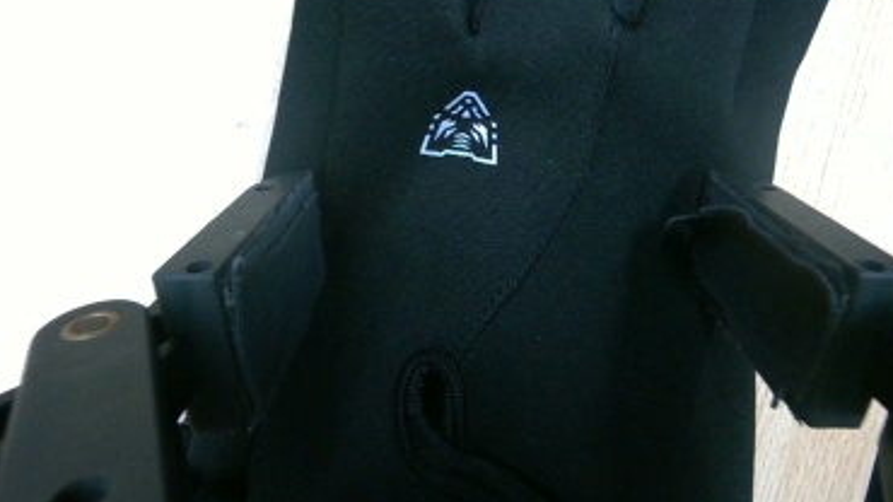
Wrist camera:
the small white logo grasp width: 1.2 cm
